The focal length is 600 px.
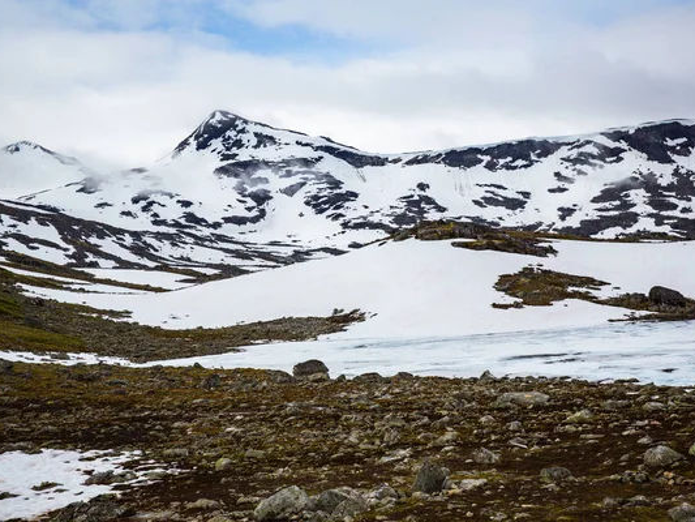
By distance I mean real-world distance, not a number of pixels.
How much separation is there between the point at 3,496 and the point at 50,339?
48.3m

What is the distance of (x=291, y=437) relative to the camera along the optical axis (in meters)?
17.8

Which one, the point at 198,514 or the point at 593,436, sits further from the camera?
the point at 593,436

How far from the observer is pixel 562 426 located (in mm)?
16030

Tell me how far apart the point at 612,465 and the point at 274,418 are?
1298 cm

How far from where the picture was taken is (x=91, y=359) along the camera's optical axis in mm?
50735

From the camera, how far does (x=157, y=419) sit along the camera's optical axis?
74.6ft

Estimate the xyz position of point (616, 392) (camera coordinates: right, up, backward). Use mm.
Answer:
(10132, -4951, -22179)

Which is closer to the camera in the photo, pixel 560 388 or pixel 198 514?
pixel 198 514

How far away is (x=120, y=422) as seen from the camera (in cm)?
2236

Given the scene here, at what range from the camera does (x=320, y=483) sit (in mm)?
12300

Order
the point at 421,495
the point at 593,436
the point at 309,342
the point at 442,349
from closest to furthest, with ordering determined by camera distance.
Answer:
the point at 421,495, the point at 593,436, the point at 442,349, the point at 309,342

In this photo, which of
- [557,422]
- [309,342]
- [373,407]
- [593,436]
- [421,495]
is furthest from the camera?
[309,342]

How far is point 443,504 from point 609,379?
21.4m

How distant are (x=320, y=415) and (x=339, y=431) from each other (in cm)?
353

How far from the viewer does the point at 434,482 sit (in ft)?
35.1

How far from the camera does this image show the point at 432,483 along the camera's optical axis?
10.7 metres

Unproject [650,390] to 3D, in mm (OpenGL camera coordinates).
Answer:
(11196, -4810, -21728)

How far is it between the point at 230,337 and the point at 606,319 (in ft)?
157

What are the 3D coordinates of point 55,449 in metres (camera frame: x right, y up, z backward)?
(-8.59, -5.56, -17.77)

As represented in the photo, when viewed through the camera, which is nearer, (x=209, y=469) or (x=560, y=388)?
(x=209, y=469)

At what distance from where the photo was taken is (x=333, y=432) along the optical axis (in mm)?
18095

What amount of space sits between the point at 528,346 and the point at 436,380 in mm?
22611
